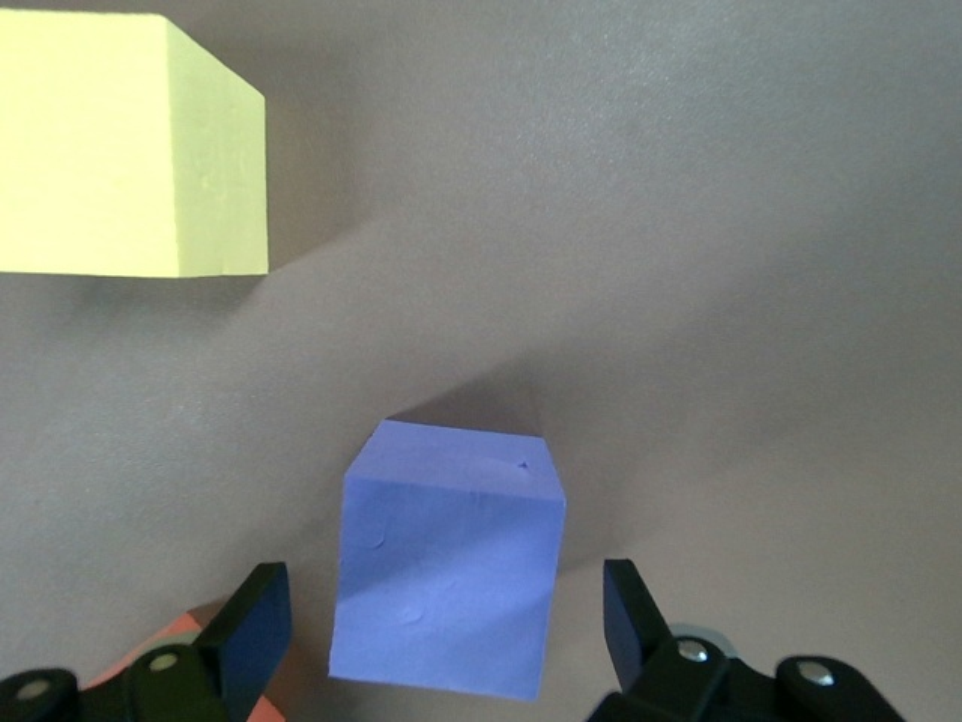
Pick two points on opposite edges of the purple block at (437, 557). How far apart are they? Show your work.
Real size ≈ 5.8 cm
Endpoints: (341, 547), (555, 570)
Apparent size = √((555 - 341)² + (570 - 547)²) = 215 px
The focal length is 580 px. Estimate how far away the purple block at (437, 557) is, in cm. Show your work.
Distance = focal length · real size / apparent size = 580 · 5.8 / 215 = 15.6 cm
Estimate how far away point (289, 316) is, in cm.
20.6
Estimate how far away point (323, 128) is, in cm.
19.6
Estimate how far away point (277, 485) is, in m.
0.22
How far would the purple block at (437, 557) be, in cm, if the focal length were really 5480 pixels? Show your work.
Distance = focal length · real size / apparent size = 5480 · 5.8 / 215 = 147.8 cm
